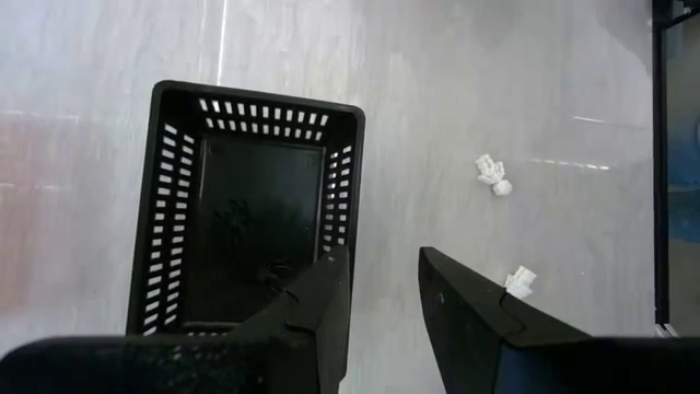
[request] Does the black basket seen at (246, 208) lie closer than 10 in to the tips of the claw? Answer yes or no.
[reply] Yes
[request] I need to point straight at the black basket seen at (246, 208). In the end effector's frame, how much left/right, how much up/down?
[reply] Left 3.2 in and down 1.2 in
